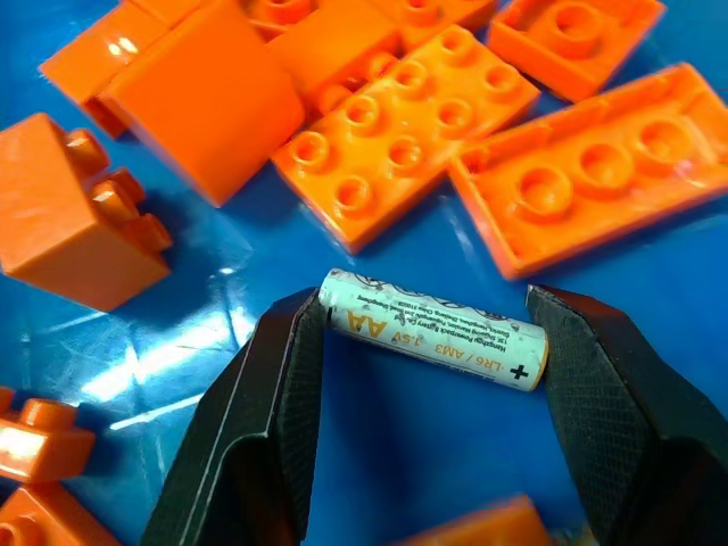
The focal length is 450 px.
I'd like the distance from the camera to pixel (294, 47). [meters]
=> about 0.113m
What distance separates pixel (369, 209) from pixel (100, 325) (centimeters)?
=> about 7.1cm
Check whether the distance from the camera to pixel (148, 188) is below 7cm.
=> no
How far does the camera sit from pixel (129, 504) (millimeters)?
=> about 96mm
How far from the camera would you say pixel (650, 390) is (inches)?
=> about 2.4in
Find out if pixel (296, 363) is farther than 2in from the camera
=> yes
